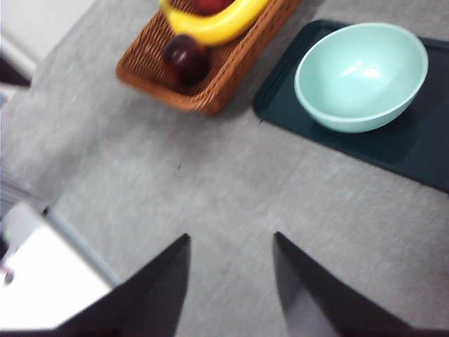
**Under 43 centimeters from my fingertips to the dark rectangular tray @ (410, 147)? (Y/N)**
Y

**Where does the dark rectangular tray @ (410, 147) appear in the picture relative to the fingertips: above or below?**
above

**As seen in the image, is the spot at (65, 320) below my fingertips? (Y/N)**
Y

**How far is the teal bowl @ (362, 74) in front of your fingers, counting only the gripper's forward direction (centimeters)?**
27.1 centimeters

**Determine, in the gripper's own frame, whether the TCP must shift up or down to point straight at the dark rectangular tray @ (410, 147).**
down

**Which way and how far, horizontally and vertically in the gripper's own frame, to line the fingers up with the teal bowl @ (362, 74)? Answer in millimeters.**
right 150 millimeters; up 40 millimeters

